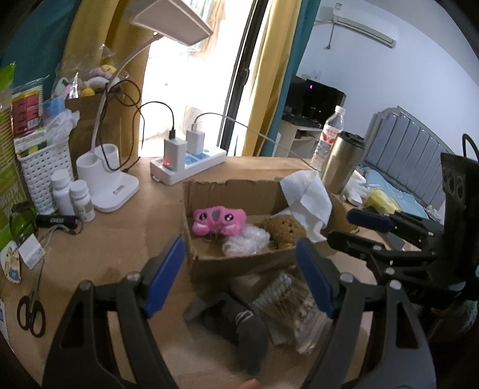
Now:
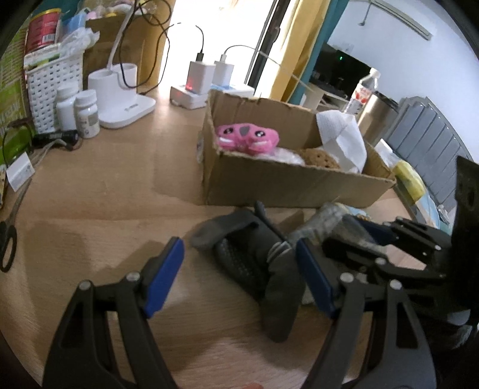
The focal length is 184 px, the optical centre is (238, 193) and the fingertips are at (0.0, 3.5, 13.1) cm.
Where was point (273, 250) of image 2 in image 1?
[238, 317]
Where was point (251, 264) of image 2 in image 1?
[227, 325]
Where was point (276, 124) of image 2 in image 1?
[243, 200]
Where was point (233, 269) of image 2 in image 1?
[215, 329]
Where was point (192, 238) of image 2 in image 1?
[183, 314]
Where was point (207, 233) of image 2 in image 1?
[192, 309]
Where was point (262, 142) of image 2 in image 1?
[231, 225]
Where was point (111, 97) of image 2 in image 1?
[100, 182]
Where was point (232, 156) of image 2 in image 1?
[204, 260]
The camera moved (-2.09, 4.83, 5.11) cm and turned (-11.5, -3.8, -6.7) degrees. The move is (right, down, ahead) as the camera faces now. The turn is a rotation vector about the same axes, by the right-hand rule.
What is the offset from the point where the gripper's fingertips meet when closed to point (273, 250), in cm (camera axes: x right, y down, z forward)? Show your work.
Match in image 1: (238, 317)
Lens distortion: too large to triangulate
Depth ~ 11.1 cm
Right of the camera ~ 2.2 cm
Down from the camera ~ 3.6 cm
Offset = (right, down, depth) - fingertips = (2.2, 3.6, 11.1) - (0.0, 3.5, 13.1) = (2.2, 0.1, -2.0) cm
Would closing now pinch that exact spot? maybe
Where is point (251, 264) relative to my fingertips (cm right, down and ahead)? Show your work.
Match in image 1: (227, 325)
Lens distortion: too large to triangulate
Depth ~ 12.0 cm
Right of the camera ~ 0.9 cm
Down from the camera ~ 4.9 cm
Offset = (right, down, depth) - fingertips = (0.9, 4.9, 12.0) - (0.0, 3.5, 13.1) = (0.9, 1.4, -1.1) cm
Would closing now pinch that exact spot? maybe
